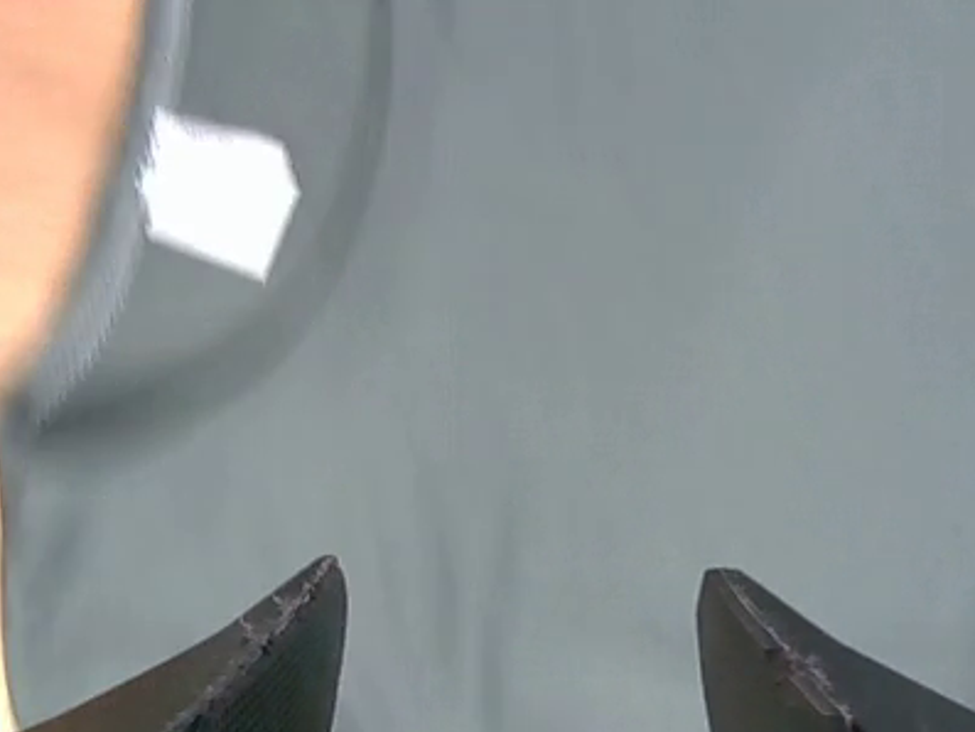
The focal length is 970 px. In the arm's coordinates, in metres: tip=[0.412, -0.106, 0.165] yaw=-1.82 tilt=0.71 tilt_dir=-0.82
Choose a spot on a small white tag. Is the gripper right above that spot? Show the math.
Small white tag: pixel (217, 187)
Where the gripper would land: (315, 395)
Error right in the image ≈ -0.023 m
Error up in the image ≈ 0.056 m
Image right, in the arm's axes = (cos(yaw), sin(yaw)) = (cos(-1.82), sin(-1.82)) = (-0.247, -0.969)
Image up, in the arm's axes = (-sin(yaw), cos(yaw)) = (0.969, -0.247)
Move = error right × image right + error up × image up = -0.023 × (-0.247, -0.969) + 0.056 × (0.969, -0.247) = (0.060, 0.008) m
Target = tip + move = (0.412, -0.106) + (0.060, 0.008) = (0.472, -0.098) m
Distance to move = √(0.060² + 0.008²) = 0.061 m
Lined up (within 0.02 m)? 0.061 ≥ 0.02, so no
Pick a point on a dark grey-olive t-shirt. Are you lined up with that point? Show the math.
Dark grey-olive t-shirt: pixel (833, 232)
Where the gripper would land: (315, 395)
Error right in the image ≈ 0.181 m
Error up in the image ≈ 0.042 m
Image right, in the arm's axes = (cos(yaw), sin(yaw)) = (cos(-1.82), sin(-1.82)) = (-0.247, -0.969)
Image up, in the arm's axes = (-sin(yaw), cos(yaw)) = (0.969, -0.247)
Move = error right × image right + error up × image up = 0.181 × (-0.247, -0.969) + 0.042 × (0.969, -0.247) = (-0.004, -0.186) m
Target = tip + move = (0.412, -0.106) + (-0.004, -0.186) = (0.408, -0.292) m
Distance to move = √((-0.004)² + (-0.186)²) = 0.186 m
Lined up (within 0.02 m)? 0.186 ≥ 0.02, so no
